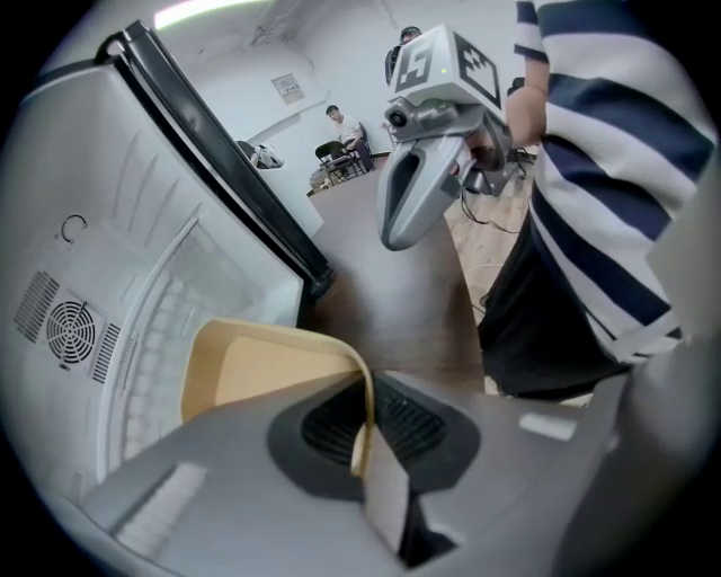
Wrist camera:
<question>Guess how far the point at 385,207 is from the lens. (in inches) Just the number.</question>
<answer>5.9</answer>
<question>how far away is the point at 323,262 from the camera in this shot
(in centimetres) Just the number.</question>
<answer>29.0</answer>
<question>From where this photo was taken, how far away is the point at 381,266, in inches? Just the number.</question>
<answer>11.9</answer>
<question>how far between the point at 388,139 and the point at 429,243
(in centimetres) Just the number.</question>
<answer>394.2</answer>
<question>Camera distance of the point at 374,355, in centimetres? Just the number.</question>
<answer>21.9</answer>
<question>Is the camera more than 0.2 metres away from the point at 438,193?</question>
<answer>No</answer>
